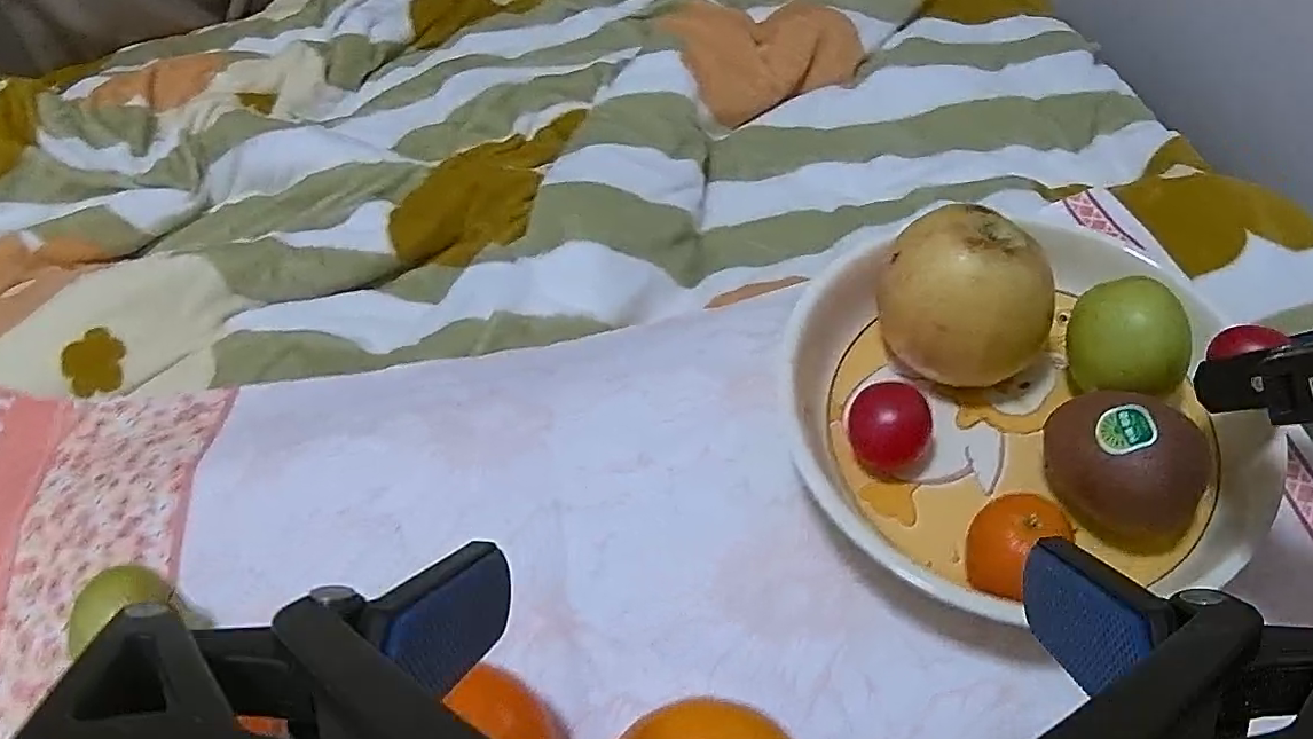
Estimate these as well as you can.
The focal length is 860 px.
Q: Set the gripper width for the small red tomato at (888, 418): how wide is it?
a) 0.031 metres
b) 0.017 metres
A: a) 0.031 metres
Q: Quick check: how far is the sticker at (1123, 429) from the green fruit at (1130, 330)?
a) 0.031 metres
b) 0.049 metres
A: b) 0.049 metres
